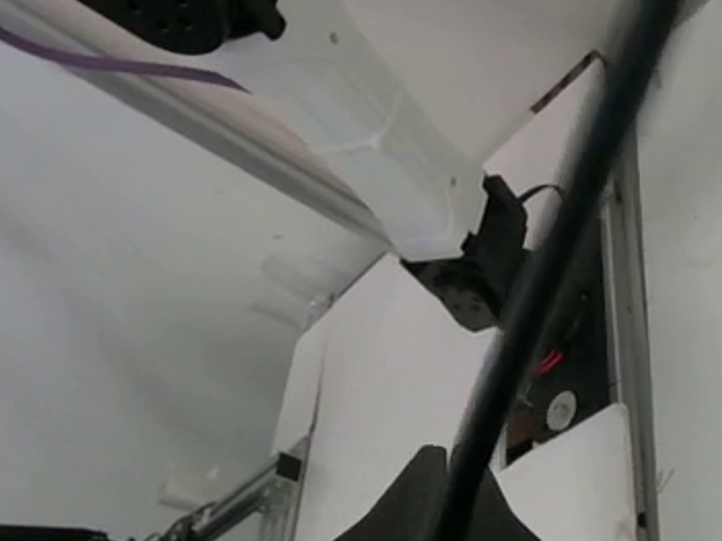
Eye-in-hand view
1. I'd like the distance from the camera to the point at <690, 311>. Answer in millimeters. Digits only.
501
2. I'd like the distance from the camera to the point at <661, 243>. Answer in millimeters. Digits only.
560
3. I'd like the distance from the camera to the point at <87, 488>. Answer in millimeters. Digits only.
1639
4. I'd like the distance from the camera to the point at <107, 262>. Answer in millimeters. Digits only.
1184
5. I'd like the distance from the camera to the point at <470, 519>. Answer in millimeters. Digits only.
99
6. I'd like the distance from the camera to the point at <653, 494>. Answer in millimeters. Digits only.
454
